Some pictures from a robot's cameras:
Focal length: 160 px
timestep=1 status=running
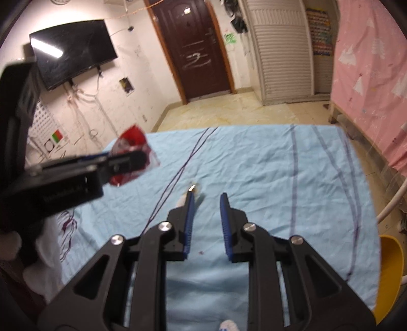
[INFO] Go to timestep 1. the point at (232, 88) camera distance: 2.28 m
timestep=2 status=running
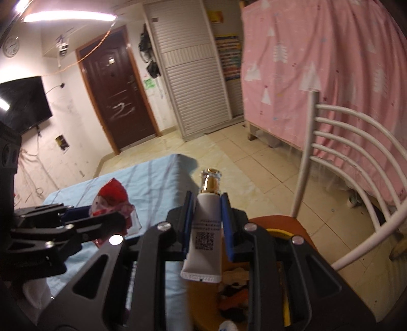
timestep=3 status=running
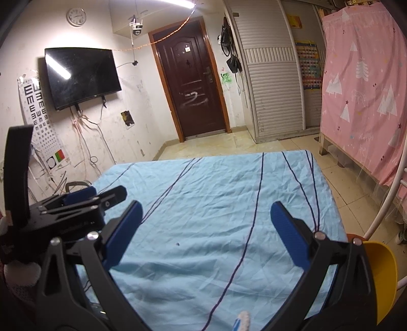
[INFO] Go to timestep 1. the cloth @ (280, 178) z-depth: 0.18 m
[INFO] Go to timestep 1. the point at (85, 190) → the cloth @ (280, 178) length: 0.20 m
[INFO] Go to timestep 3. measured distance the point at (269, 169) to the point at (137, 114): 2.09 m
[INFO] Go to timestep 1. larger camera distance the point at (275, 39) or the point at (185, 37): the point at (185, 37)
